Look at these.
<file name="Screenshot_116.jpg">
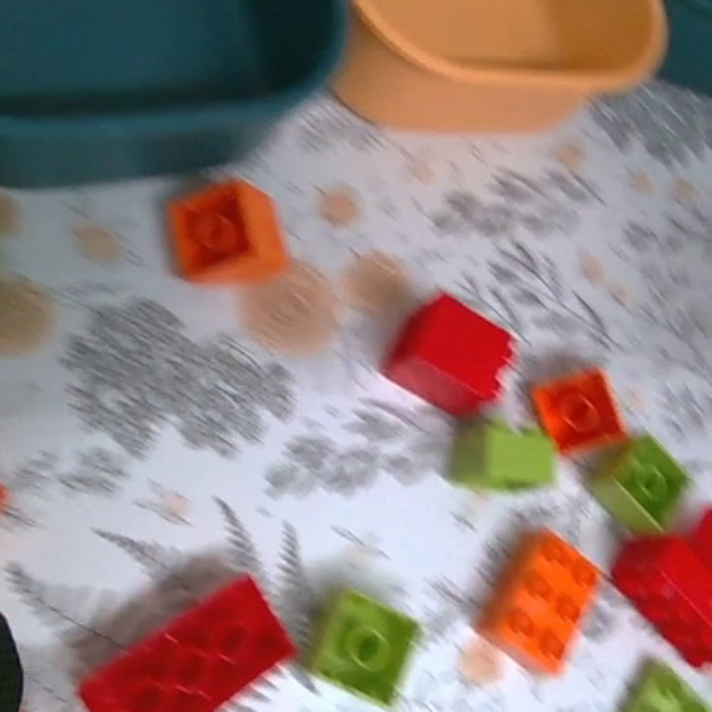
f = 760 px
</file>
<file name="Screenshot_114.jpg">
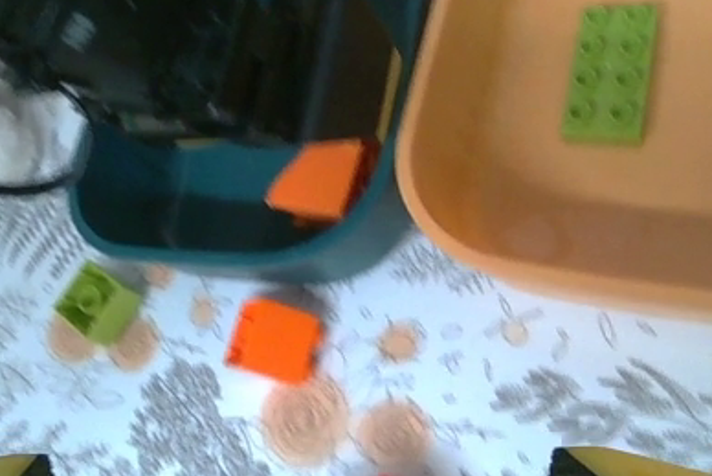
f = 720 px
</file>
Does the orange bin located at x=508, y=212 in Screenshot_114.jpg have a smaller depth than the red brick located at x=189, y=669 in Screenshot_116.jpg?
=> No.
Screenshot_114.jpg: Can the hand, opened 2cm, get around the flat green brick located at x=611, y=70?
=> No.
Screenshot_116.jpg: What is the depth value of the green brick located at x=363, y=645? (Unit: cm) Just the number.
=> 26.7
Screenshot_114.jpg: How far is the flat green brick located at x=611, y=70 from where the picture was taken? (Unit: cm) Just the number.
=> 30.2
